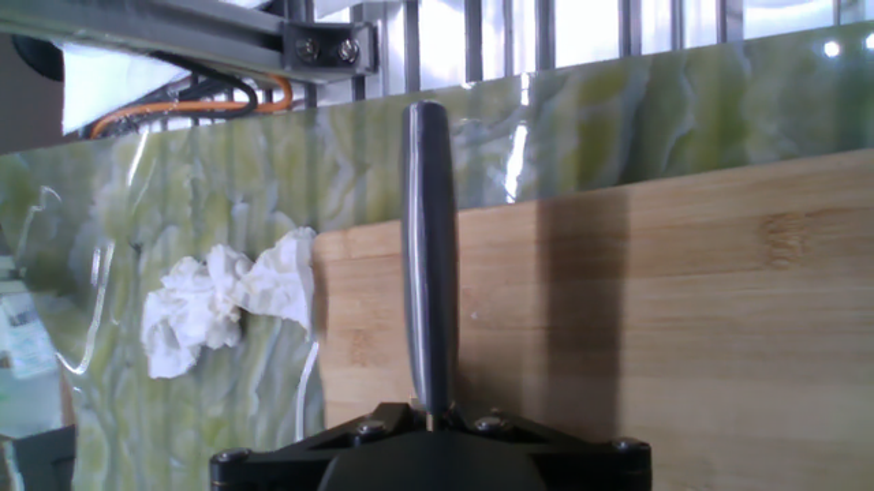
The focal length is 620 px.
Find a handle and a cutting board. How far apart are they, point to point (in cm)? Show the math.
Handle: pixel (429, 233), depth ≈ 15.2 cm
Cutting board: pixel (669, 295), depth ≈ 24.2 cm
Difference across the image ≈ 9.5 cm
Depth difference = 24.2 − 15.2 = 9.0 cm
Total distance = √(difference across the image² + depth difference²) = √(9.5² + 9.0²) = 13.1 cm
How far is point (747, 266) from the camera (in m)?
0.226
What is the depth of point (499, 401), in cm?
28.8
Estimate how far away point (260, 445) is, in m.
0.413
